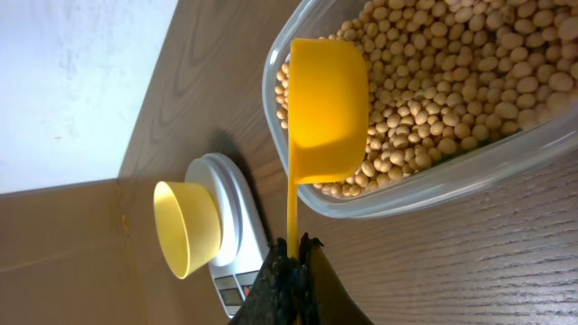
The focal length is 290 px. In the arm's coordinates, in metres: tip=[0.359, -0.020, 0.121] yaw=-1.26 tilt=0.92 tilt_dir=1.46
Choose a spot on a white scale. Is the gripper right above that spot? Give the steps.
White scale: pixel (213, 171)
Where the gripper would land: (453, 204)
Offset right in the image ~ -0.248 m
Offset up in the image ~ -0.003 m
Image right, in the arm's axes = (cos(yaw), sin(yaw)) = (cos(-1.26), sin(-1.26)) = (0.306, -0.952)
Image up, in the arm's axes = (-sin(yaw), cos(yaw)) = (0.952, 0.306)
Move = offset right * image right + offset up * image up = -0.248 * (0.306, -0.952) + (-0.003) * (0.952, 0.306) = (-0.079, 0.235) m
New position = tip + move = (0.359, -0.020) + (-0.079, 0.235) = (0.280, 0.215) m
Length of the move = sqrt((-0.079)**2 + 0.235**2) = 0.248 m
Lined up (within 0.02 m)? 0.248 >= 0.02, so no
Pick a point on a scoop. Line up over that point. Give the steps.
Scoop: pixel (328, 100)
Where the gripper would land: (453, 204)
Offset right in the image ~ -0.001 m
Offset up in the image ~ 0.055 m
Image right, in the arm's axes = (cos(yaw), sin(yaw)) = (cos(-1.26), sin(-1.26)) = (0.306, -0.952)
Image up, in the arm's axes = (-sin(yaw), cos(yaw)) = (0.952, 0.306)
Move = offset right * image right + offset up * image up = -0.001 * (0.306, -0.952) + 0.055 * (0.952, 0.306) = (0.052, 0.018) m
New position = tip + move = (0.359, -0.020) + (0.052, 0.018) = (0.411, -0.002) m
Length of the move = sqrt(0.052**2 + 0.018**2) = 0.055 m
Lined up already (within 0.02 m)? 0.055 >= 0.02, so no
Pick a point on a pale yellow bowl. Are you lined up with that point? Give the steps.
Pale yellow bowl: pixel (187, 220)
Where the gripper would land: (453, 204)
Offset right in the image ~ -0.229 m
Offset up in the image ~ -0.049 m
Image right, in the arm's axes = (cos(yaw), sin(yaw)) = (cos(-1.26), sin(-1.26)) = (0.306, -0.952)
Image up, in the arm's axes = (-sin(yaw), cos(yaw)) = (0.952, 0.306)
Move = offset right * image right + offset up * image up = -0.229 * (0.306, -0.952) + (-0.049) * (0.952, 0.306) = (-0.117, 0.203) m
New position = tip + move = (0.359, -0.020) + (-0.117, 0.203) = (0.242, 0.183) m
Length of the move = sqrt((-0.117)**2 + 0.203**2) = 0.234 m
Lined up (within 0.02 m)? 0.234 >= 0.02, so no
